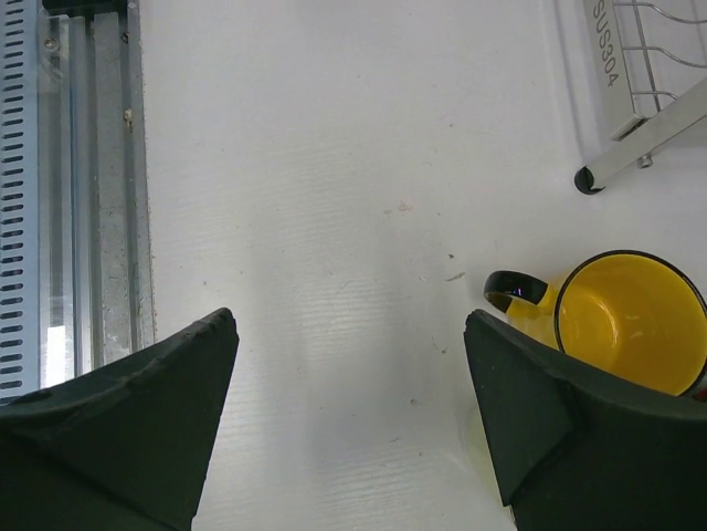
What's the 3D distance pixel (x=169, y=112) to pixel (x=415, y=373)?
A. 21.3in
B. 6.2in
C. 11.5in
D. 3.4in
C
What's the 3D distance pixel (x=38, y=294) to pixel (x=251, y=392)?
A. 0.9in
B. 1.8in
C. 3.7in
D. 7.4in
D
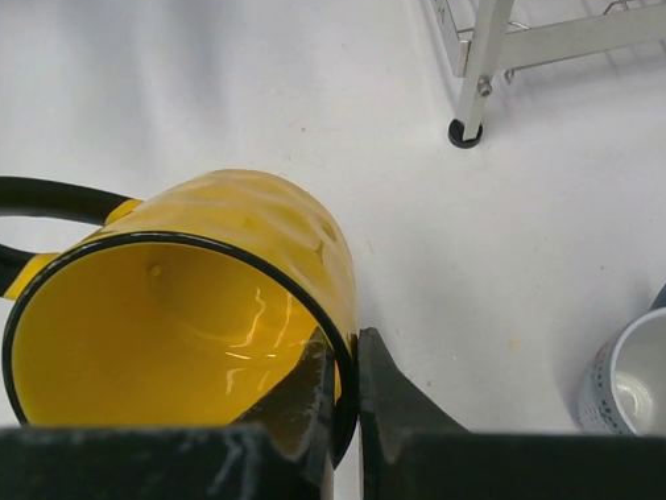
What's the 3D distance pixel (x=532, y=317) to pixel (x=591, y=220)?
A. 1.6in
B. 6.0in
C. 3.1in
C
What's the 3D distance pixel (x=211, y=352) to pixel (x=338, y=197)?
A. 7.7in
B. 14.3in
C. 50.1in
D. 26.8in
A
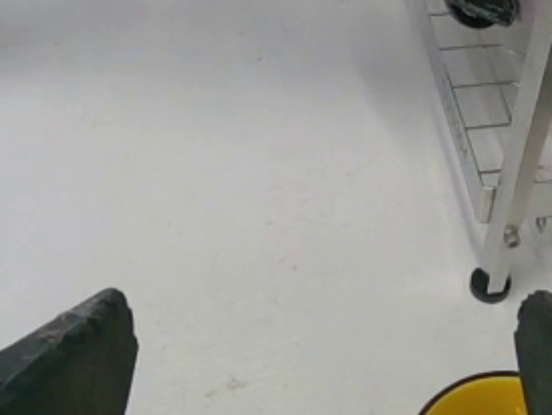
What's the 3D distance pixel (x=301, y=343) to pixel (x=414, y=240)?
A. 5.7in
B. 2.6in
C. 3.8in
C
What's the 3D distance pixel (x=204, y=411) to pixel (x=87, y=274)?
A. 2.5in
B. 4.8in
B
